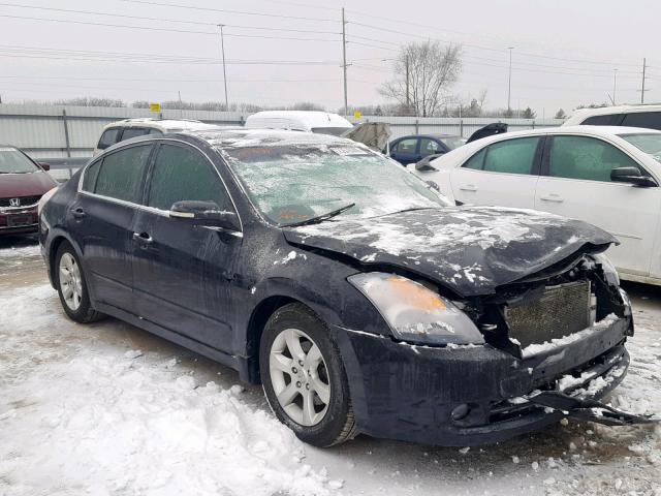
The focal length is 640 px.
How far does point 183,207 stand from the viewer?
368 centimetres

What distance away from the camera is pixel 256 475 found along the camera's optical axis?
115 inches

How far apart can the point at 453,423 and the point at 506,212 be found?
1.54 meters

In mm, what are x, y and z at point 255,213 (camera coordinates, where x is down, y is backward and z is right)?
(-197, -3641, -426)

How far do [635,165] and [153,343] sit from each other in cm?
437

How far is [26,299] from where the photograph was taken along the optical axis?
247 inches

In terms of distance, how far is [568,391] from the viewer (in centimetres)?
296

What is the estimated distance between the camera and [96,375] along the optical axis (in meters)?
4.14

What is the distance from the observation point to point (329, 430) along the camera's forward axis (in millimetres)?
3066

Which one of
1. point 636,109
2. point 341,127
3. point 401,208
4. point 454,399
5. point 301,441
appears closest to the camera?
point 454,399

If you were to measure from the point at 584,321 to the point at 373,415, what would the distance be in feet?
4.05

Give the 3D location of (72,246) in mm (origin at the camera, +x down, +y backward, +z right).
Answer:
(-13, -5203, -2097)

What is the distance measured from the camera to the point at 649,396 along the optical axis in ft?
12.2

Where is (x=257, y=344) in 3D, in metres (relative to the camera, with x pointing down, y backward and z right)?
(0.54, -3.55, -0.40)

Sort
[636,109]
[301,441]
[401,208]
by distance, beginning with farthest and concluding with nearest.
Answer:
[636,109] > [401,208] > [301,441]

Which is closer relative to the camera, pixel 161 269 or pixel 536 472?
pixel 536 472

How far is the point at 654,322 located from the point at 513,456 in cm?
270

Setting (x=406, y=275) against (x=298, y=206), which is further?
(x=298, y=206)

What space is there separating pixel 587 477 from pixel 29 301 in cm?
527

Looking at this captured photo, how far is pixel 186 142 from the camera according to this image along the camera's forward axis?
4273mm

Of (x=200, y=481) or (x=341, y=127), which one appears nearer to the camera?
(x=200, y=481)

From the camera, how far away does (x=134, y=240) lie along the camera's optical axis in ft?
14.4

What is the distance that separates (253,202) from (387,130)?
12.7m
